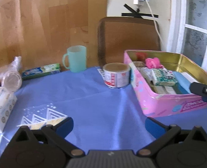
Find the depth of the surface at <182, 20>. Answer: 486 mm.
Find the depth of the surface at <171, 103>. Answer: 215 mm.
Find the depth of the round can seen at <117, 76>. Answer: 331 mm.
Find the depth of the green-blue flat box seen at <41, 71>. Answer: 455 mm.
